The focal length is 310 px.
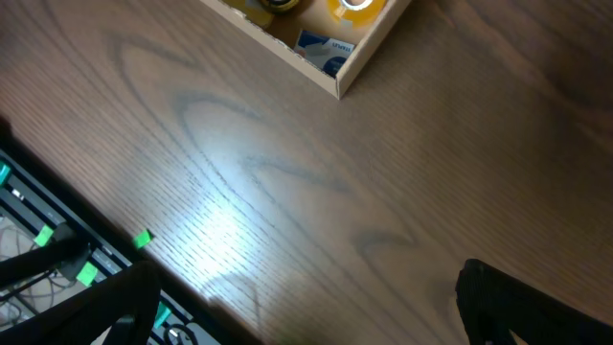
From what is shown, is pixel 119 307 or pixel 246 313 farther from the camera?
pixel 246 313

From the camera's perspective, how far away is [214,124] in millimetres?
322

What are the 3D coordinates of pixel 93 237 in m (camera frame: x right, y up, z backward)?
(-0.225, -0.071, -0.330)

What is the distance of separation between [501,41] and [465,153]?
0.106m

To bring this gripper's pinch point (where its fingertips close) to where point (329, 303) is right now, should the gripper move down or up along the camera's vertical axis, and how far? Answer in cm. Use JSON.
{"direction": "down", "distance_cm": 10.5}

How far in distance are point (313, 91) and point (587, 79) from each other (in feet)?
0.811

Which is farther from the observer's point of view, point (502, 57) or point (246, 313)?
point (246, 313)

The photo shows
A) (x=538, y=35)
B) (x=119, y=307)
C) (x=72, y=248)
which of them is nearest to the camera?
(x=119, y=307)

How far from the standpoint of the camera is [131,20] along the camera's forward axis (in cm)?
32.2

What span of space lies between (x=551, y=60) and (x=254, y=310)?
380 mm

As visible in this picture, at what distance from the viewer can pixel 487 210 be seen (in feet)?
0.980

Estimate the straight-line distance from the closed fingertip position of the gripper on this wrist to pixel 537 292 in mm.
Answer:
59

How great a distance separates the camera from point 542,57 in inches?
10.99

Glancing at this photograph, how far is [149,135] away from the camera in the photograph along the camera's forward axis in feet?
1.090

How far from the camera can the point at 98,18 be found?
1.068 ft

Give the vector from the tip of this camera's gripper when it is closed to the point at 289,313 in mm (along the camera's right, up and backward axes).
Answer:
(-15, -119, -239)

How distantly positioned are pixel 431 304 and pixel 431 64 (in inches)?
9.33

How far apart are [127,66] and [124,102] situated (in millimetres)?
38

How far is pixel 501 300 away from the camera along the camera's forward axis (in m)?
0.074

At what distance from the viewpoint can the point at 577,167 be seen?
285 mm

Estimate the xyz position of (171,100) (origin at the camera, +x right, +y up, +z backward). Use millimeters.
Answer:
(-138, 74, -325)

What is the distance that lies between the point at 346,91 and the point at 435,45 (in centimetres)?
9.2

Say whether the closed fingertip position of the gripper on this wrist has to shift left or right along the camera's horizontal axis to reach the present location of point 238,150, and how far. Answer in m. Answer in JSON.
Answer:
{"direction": "left", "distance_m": 0.067}

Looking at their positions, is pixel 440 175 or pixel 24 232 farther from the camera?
pixel 24 232

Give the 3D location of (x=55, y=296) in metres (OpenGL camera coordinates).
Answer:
(-0.293, -0.148, -0.363)

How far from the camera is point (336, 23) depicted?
29.5 centimetres

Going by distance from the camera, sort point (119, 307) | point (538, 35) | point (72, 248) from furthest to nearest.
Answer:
point (72, 248)
point (538, 35)
point (119, 307)
